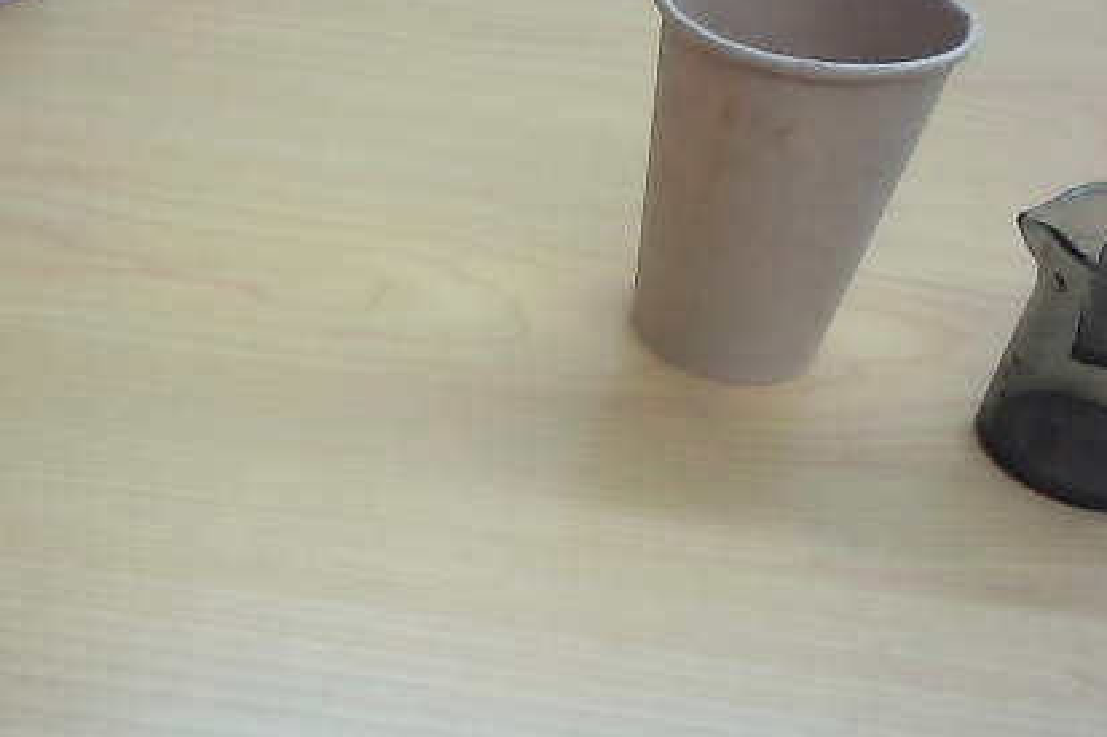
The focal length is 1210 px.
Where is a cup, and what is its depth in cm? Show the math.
Position in the image: (735, 247)
Opposite edges: (654, 98), (880, 214)
Apparent size = sqrt((880 - 654)^2 + (214 - 98)^2) = 254 px
Physical size ≈ 6.3 cm
Depth = focal length * physical size / apparent size = 1210 * 6.3 / 254 = 30.0 cm
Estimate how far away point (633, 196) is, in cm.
40.4
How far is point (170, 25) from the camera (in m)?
0.48
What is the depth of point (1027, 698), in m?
0.26
